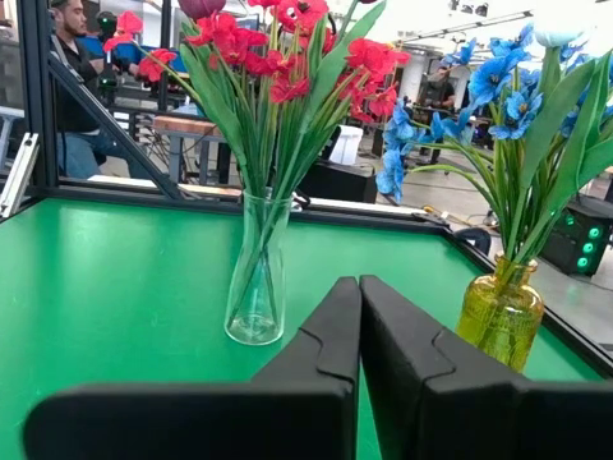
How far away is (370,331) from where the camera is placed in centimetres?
8.5

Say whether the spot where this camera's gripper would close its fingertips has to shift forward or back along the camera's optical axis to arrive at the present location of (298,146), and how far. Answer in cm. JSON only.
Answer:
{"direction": "forward", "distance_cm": 23.1}

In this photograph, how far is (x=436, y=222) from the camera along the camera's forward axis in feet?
2.75

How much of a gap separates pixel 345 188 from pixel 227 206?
7.695 ft

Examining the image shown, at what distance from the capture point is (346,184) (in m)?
3.03

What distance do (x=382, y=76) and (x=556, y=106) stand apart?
12.3 cm

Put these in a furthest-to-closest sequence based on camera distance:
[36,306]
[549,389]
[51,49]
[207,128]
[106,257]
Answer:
1. [207,128]
2. [51,49]
3. [106,257]
4. [36,306]
5. [549,389]

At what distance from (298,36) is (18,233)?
48.2cm

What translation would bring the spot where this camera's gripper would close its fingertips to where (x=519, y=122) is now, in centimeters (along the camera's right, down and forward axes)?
(13.9, -9.4, 17.9)

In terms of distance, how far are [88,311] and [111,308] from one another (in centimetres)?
2.1

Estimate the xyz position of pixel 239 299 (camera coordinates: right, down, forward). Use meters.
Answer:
(-0.062, 0.065, 0.388)

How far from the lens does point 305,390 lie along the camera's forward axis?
35 mm

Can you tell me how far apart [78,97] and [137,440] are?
767 millimetres

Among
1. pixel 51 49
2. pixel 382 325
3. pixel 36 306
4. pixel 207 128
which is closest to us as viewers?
pixel 382 325

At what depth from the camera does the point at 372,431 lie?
1.037 feet

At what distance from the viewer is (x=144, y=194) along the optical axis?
0.75 meters

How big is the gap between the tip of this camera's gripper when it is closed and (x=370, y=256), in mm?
559

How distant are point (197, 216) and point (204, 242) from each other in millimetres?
114

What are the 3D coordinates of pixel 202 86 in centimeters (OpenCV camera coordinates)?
(-7.9, -11.0, 31.6)

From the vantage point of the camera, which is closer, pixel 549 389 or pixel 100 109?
pixel 549 389

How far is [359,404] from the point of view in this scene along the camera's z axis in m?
0.34

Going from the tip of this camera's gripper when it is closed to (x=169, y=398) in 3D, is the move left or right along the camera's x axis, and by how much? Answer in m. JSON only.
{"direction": "left", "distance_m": 0.023}

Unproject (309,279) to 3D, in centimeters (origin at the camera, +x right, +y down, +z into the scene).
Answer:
(0.5, 6.5, 55.3)

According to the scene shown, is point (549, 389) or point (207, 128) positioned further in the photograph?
point (207, 128)

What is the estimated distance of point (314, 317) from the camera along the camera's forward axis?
0.261 feet

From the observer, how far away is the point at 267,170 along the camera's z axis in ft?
1.16

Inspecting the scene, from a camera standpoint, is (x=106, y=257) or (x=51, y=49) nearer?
(x=106, y=257)
